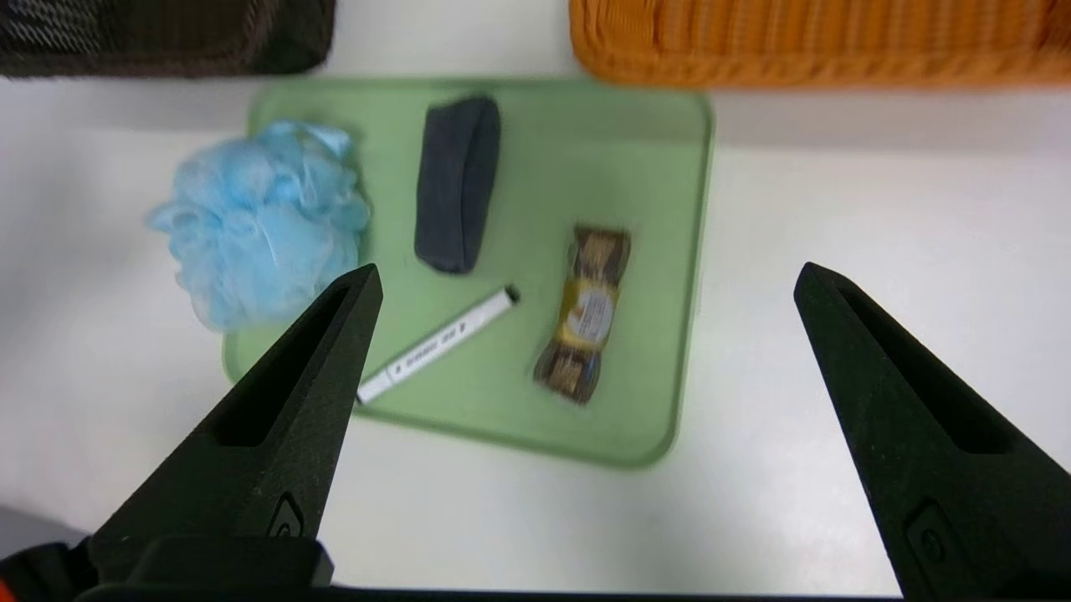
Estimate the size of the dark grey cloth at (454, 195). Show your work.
Real span ≈ 12.1 cm
Edge pixels: (445, 272), (466, 99)
Span in pixels = sqrt((466 - 445)^2 + (272 - 99)^2) = 174 px
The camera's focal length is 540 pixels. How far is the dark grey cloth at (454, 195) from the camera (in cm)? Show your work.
Depth = focal length * real span / span in pixels = 540 * 12.1 / 174 = 37.6 cm
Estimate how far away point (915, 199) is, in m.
0.33
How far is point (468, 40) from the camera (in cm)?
42.4
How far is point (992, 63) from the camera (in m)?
0.24
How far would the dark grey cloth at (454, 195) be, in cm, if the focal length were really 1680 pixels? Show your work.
Depth = focal length * real span / span in pixels = 1680 * 12.1 / 174 = 116.8 cm
